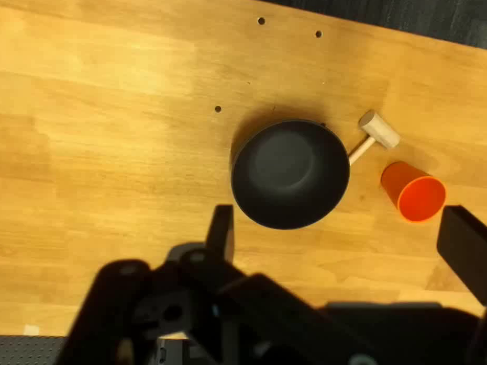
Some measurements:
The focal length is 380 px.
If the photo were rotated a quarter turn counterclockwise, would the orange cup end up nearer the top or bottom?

top

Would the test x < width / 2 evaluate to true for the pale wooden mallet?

no

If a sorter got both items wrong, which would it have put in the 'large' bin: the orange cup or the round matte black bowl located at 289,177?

the orange cup

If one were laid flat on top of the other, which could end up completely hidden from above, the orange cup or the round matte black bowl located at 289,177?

the orange cup

